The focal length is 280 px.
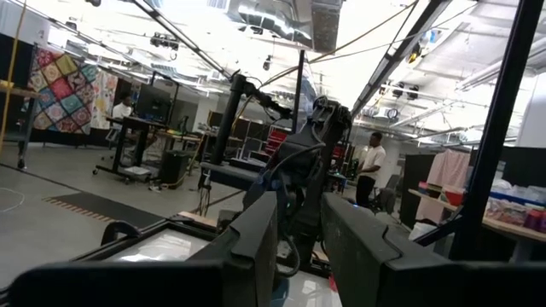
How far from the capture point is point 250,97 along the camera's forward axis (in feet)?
4.051

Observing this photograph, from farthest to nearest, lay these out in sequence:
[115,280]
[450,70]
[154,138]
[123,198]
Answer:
1. [154,138]
2. [450,70]
3. [123,198]
4. [115,280]

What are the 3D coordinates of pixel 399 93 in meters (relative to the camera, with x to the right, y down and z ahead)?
(2.255, -1.139, 4.993)

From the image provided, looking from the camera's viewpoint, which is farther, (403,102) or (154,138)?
(403,102)

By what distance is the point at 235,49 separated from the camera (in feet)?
16.732

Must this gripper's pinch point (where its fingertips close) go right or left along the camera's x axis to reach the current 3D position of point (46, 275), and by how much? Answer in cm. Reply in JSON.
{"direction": "left", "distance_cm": 3.9}

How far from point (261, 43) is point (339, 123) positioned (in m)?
4.807

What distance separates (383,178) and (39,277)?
5.690m

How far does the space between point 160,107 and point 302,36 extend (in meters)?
2.495

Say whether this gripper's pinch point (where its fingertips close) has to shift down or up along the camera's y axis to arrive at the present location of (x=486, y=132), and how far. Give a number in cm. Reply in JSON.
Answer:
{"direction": "up", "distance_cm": 7.3}

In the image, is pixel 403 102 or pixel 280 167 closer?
pixel 280 167

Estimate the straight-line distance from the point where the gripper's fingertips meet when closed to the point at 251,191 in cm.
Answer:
27.6

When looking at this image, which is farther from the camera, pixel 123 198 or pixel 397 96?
pixel 397 96

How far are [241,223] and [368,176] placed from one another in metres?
5.030

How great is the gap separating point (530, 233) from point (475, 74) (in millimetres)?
2939

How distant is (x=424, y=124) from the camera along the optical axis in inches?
197.73

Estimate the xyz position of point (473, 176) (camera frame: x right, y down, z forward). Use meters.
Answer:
(0.458, 0.048, 0.634)

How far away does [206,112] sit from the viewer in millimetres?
5516

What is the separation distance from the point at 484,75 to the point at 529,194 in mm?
2294

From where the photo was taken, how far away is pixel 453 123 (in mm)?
4821

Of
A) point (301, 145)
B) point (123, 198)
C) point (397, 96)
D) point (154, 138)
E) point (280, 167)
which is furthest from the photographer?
point (397, 96)

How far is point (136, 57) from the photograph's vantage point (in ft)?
18.027

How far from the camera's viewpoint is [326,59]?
423.6cm

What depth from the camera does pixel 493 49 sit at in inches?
132.82

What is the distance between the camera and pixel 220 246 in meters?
0.065

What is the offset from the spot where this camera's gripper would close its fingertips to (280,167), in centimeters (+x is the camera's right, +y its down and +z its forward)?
(-0.3, -0.2, 30.6)

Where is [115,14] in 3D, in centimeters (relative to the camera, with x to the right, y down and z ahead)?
(-295.9, -263.1, 506.0)
